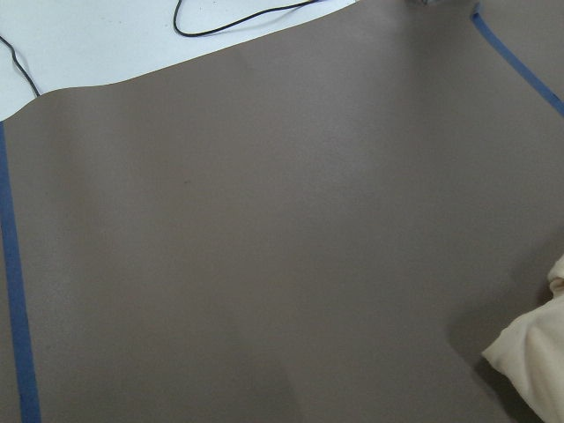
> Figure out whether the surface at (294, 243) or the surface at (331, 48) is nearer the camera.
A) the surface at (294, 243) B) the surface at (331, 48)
A) the surface at (294, 243)
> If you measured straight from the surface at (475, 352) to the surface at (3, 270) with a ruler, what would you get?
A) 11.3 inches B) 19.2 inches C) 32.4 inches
A) 11.3 inches
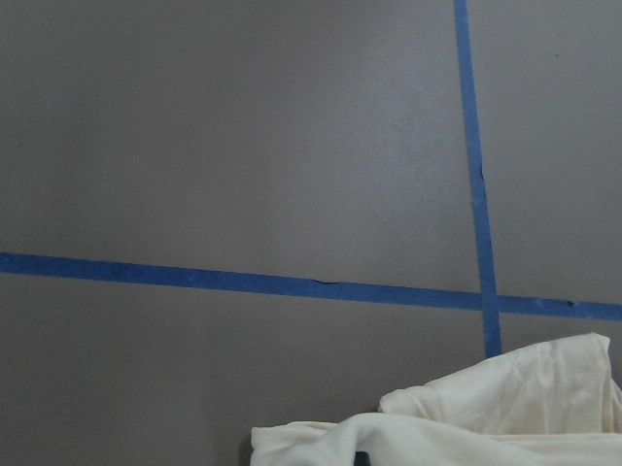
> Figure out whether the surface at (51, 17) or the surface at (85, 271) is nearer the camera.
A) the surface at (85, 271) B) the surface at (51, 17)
A) the surface at (85, 271)
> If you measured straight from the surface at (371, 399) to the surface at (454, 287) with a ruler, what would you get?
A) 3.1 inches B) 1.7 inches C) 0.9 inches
A) 3.1 inches
